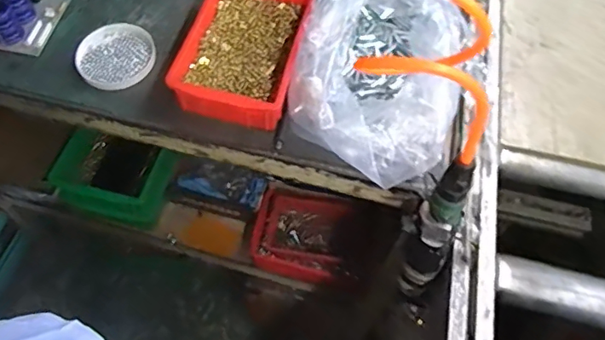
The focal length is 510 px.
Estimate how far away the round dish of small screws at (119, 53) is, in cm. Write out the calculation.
Edges: (74, 57), (156, 57)
Actual size ≈ 10.7 cm
Size in pixels = 156 - 74 = 82 px
Distance from the camera = focal length * actual size / size in pixels = 510 * 10.7 / 82 = 66.5 cm
